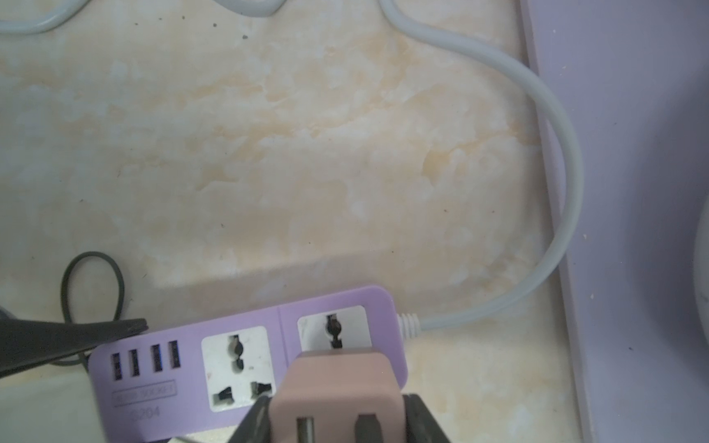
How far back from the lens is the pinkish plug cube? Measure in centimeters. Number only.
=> 7.5
